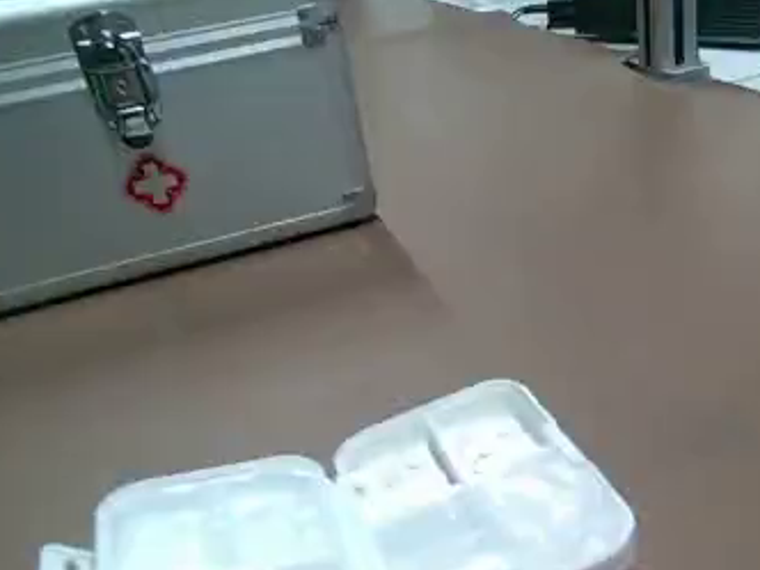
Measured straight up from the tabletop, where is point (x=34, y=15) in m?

0.150m

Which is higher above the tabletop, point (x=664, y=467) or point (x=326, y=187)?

Point (x=326, y=187)

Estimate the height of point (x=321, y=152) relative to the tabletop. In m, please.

0.052m

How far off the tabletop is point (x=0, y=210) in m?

0.061m

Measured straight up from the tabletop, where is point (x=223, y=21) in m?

0.132m

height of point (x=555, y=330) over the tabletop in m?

0.000m

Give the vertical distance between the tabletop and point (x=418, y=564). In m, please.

0.016m

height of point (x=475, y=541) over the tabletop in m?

0.018m

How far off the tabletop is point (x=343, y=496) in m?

0.015m

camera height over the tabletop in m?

0.194m

